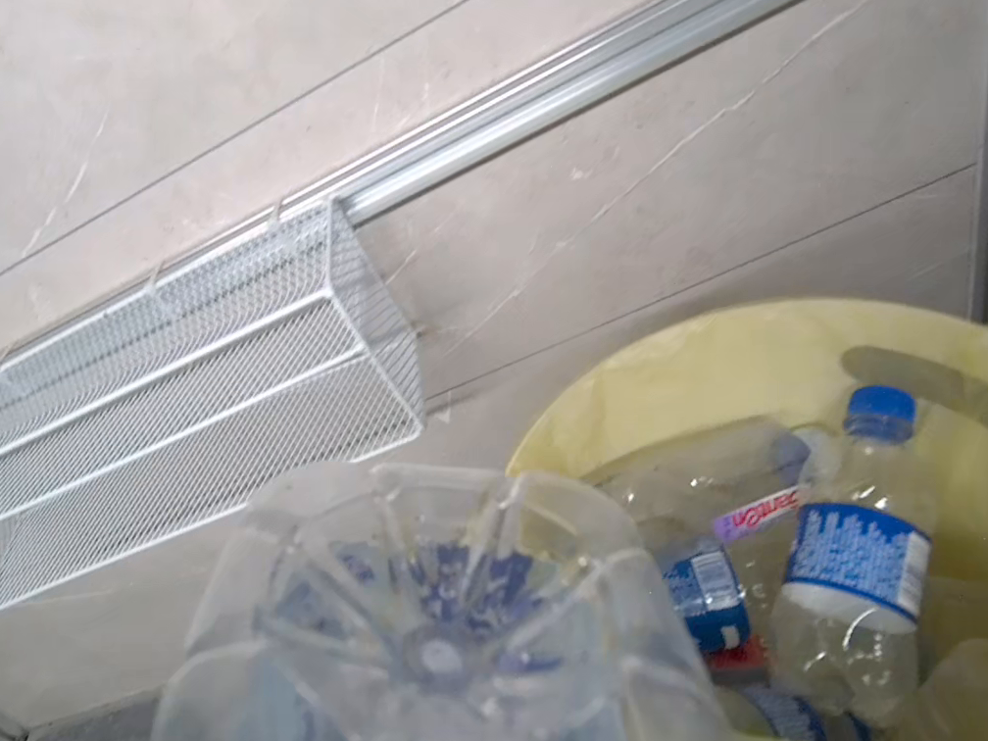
est. length of the bottle at (841, 624)	0.161 meters.
the bottle at (841, 624) distance from viewpoint	0.314 meters.
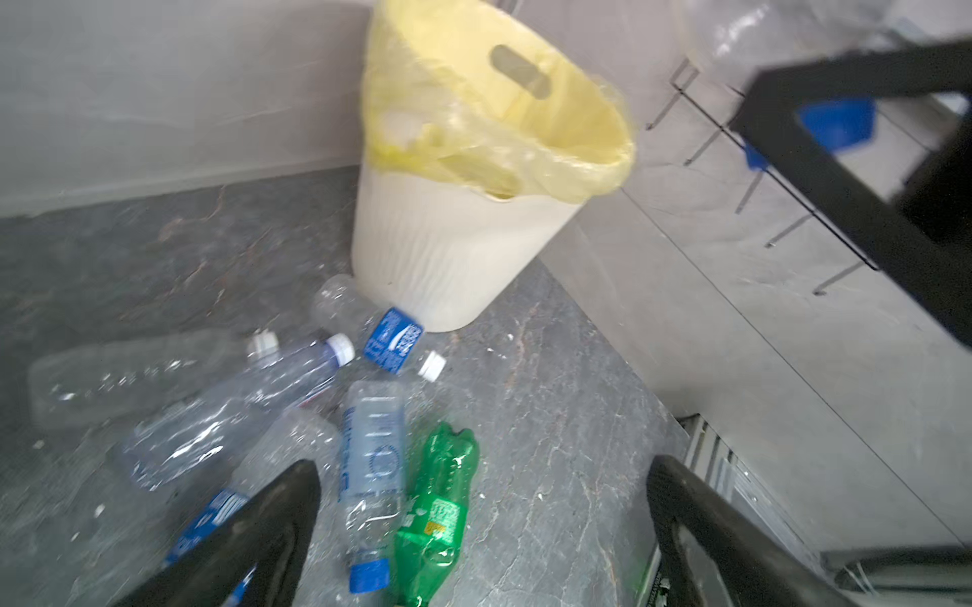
the bin distance from viewpoint	0.235 meters.
